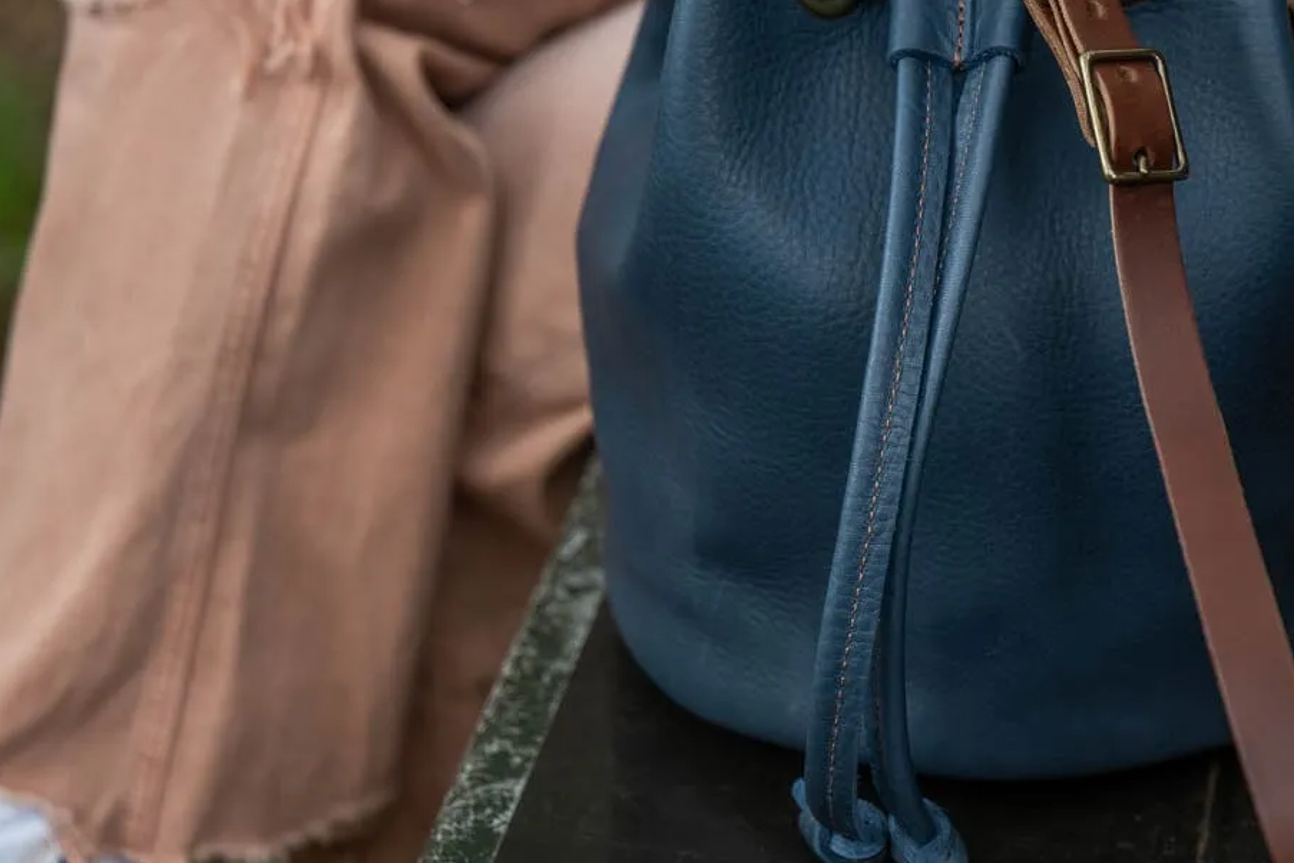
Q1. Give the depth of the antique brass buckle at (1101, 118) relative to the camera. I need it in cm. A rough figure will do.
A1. Approx. 92 centimeters.

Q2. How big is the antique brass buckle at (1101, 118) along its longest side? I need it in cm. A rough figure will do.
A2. Approx. 3 centimeters.

